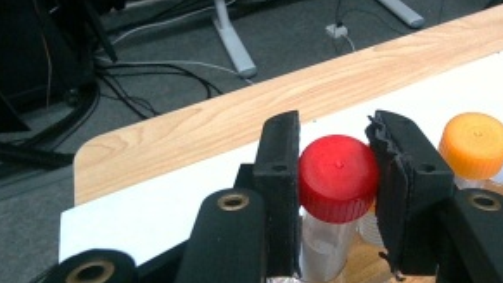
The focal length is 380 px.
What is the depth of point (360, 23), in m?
1.609
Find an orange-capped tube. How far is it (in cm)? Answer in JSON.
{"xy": [474, 145], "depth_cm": 11.7}
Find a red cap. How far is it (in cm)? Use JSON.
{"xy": [337, 166], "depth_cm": 9.4}
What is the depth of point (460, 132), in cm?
12.1
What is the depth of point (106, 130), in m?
1.247
